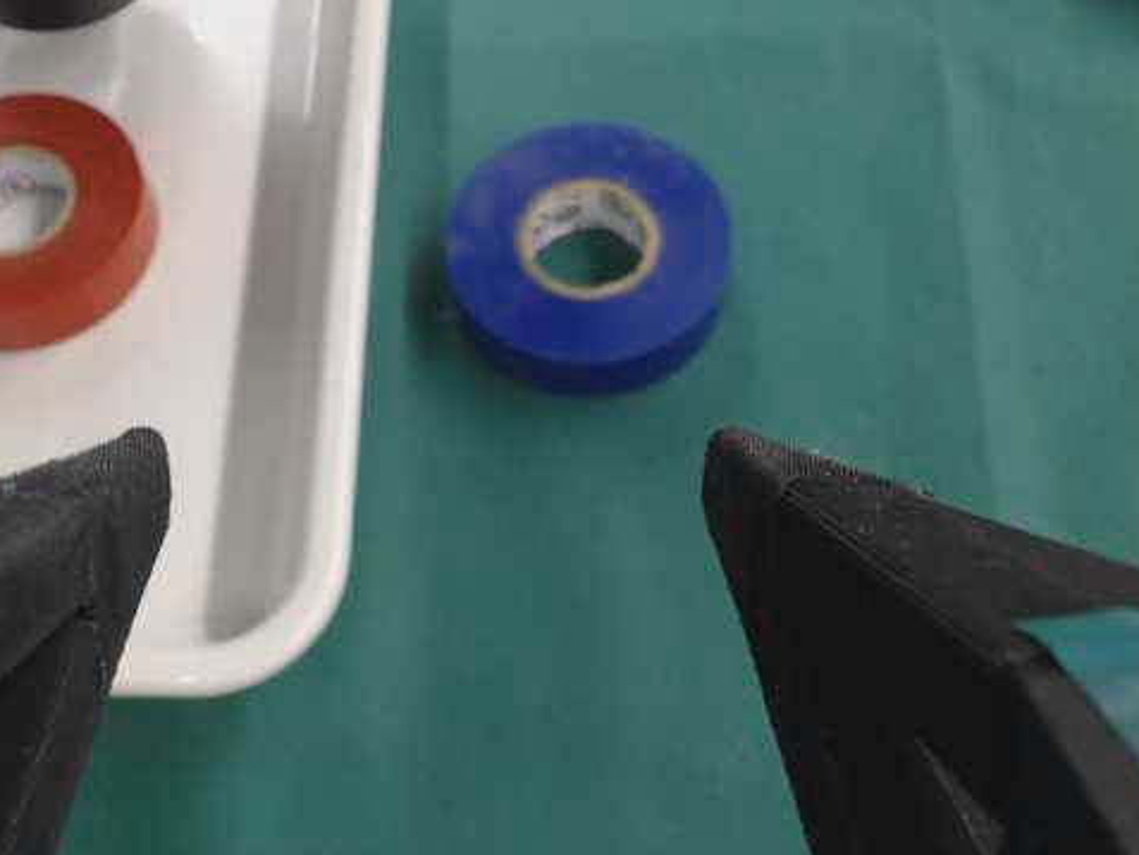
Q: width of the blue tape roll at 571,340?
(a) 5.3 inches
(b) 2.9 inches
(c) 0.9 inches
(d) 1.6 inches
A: b
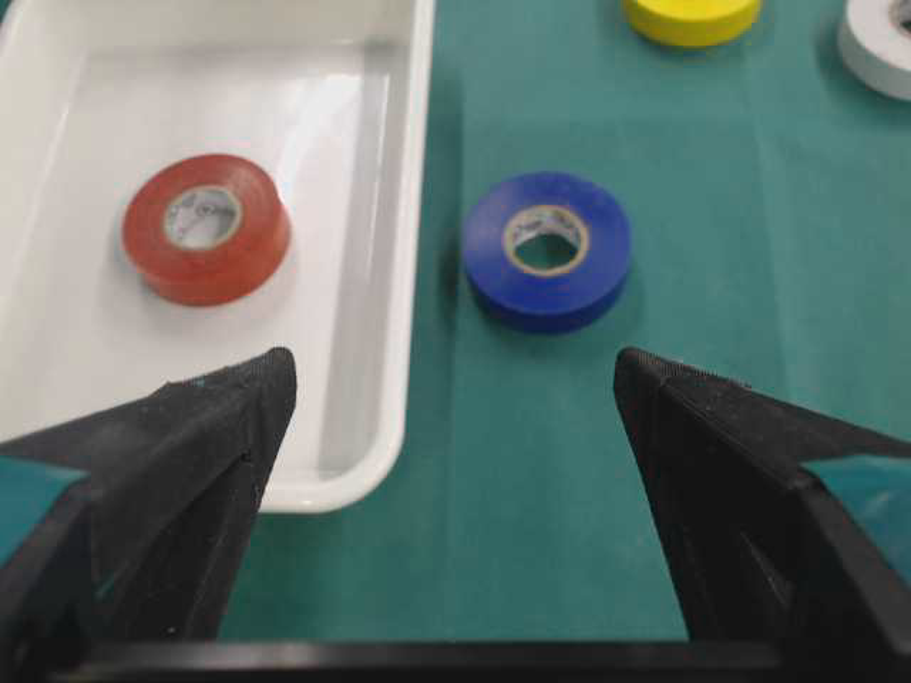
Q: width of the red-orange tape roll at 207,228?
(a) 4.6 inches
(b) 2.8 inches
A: b
